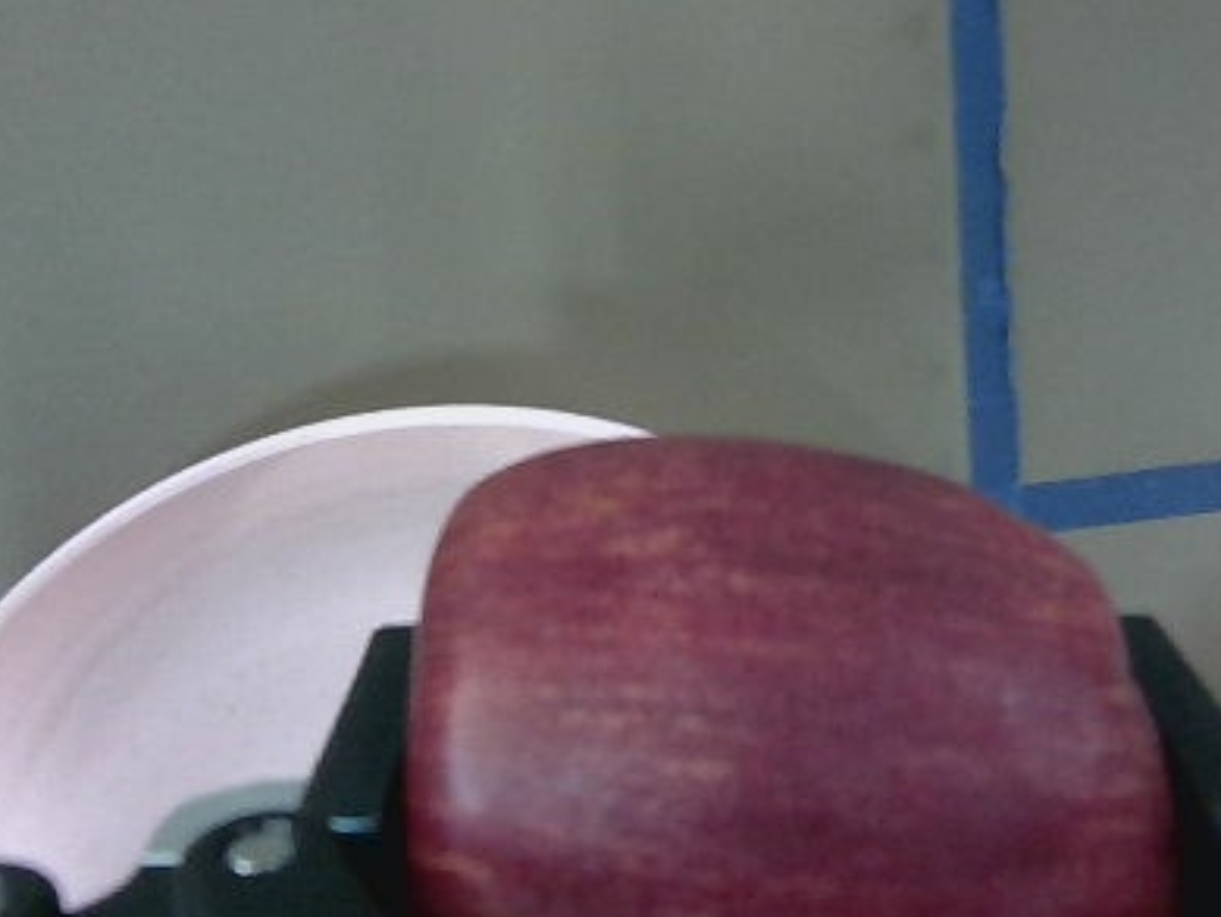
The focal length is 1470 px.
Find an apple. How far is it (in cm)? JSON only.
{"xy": [790, 787], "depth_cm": 11.6}
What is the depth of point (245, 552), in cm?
25.2
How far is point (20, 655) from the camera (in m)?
0.240
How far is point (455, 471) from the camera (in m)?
0.251
